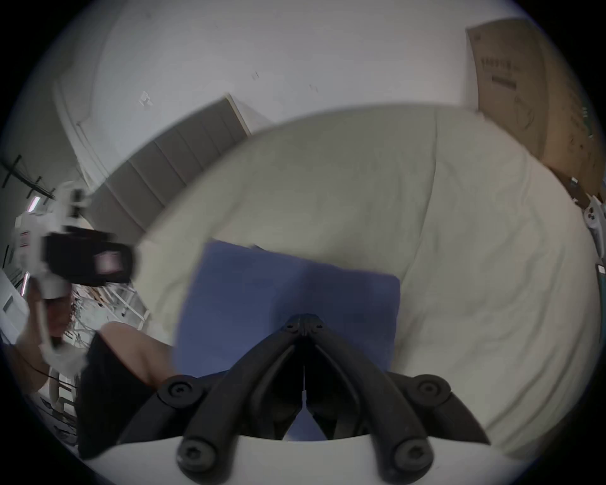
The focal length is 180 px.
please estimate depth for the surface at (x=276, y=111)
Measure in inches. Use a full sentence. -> The estimated depth of the surface at (x=276, y=111) from the camera is 38.0 in.
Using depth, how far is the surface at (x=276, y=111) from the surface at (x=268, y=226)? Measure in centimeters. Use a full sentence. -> The distance separating the surface at (x=276, y=111) and the surface at (x=268, y=226) is roughly 109.3 cm.
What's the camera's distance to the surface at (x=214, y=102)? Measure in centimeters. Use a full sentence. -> The distance from the camera to the surface at (x=214, y=102) is 84.6 cm.
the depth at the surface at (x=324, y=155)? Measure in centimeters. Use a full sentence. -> In camera coordinates, the surface at (x=324, y=155) has a depth of 36.4 cm.
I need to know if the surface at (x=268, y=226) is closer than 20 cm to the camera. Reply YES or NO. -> NO
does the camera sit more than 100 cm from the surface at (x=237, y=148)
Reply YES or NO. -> NO
